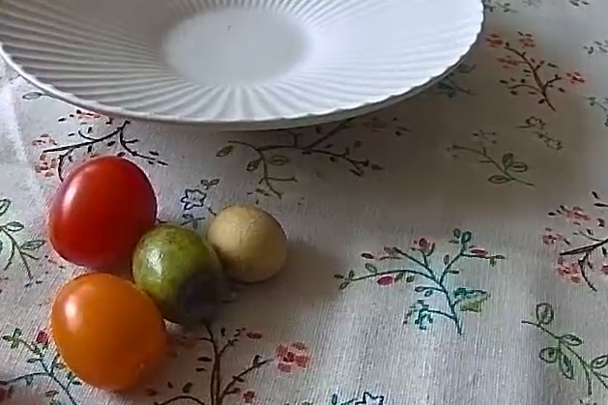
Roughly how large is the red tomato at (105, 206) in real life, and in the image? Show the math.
Real size ≈ 3.8 cm
Edges: (73, 265), (131, 161)
Apparent size = √((131 - 73)² + (265 - 161)²) = 119 px
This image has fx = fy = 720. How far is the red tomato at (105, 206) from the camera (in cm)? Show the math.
Distance from the camera = focal length × real size / apparent size = 720 × 3.8 / 119 = 23.0 cm
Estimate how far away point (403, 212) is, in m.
0.259
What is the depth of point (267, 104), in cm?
25.1
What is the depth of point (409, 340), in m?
0.223
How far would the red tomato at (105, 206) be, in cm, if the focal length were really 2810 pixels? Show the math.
Distance from the camera = focal length × real size / apparent size = 2810 × 3.8 / 119 = 89.7 cm
